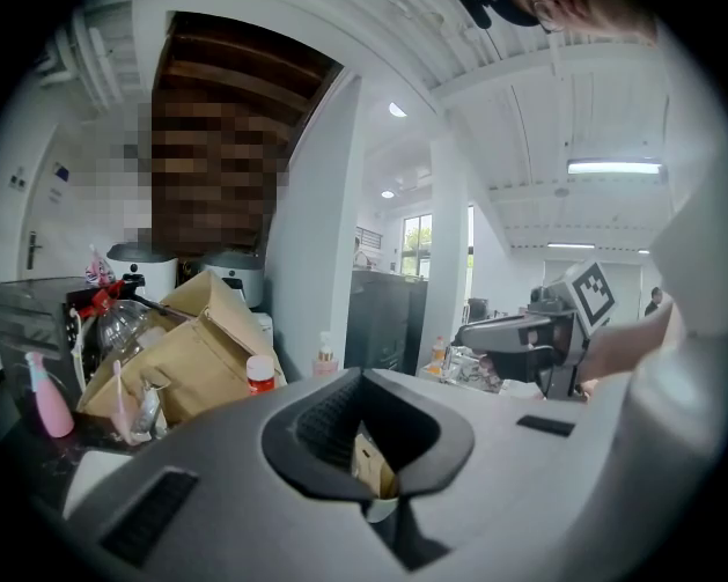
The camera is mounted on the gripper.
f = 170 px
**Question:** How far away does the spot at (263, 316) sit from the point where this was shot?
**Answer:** 1.01 m.

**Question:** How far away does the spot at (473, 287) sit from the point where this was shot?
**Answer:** 5.68 m.

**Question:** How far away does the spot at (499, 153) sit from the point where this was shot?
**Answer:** 1.48 m.

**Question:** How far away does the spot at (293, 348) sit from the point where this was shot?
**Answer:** 1.17 m.

